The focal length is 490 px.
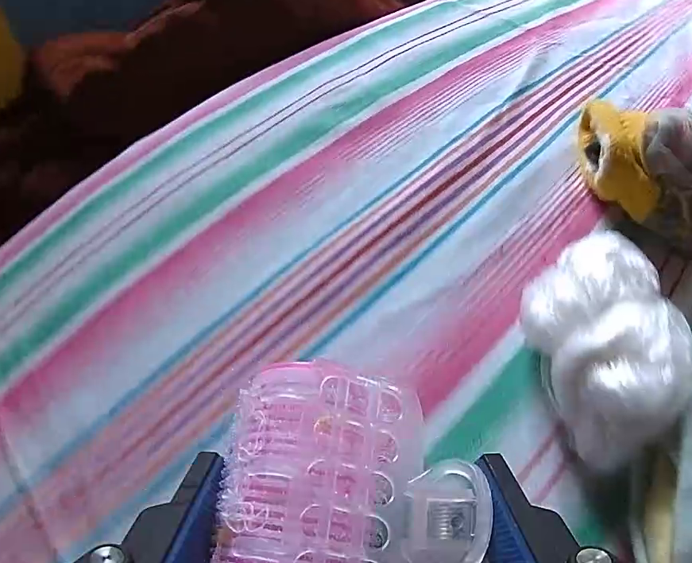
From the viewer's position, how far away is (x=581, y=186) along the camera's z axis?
0.583 ft

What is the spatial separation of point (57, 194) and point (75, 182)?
20 millimetres

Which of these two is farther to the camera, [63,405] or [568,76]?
[568,76]

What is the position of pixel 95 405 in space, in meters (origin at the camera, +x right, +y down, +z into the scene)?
(-0.080, 0.038, 0.137)

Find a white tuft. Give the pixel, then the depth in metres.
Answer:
[609, 347], 0.105 metres

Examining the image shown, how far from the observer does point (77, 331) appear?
15.6 centimetres

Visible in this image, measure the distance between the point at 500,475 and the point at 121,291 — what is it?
13.9 cm

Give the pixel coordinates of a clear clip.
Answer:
[323,514]

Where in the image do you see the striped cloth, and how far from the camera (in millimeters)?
[272, 223], 176 millimeters

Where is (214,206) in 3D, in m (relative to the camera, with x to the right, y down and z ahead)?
(-0.051, -0.030, 0.186)

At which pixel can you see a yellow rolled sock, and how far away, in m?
(661, 172), 0.140 m

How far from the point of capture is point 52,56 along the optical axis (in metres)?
0.397

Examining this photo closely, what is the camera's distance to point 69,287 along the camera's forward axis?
0.554 feet

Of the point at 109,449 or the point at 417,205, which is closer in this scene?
the point at 109,449

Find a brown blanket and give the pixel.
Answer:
(160, 48)

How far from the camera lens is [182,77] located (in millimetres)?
303

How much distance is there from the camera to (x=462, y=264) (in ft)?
0.518

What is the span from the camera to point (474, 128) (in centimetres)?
20.3

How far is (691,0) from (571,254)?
0.453 metres

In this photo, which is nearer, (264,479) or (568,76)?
(264,479)

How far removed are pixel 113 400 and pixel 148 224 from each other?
76 mm

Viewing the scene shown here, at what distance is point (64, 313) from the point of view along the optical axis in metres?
0.161
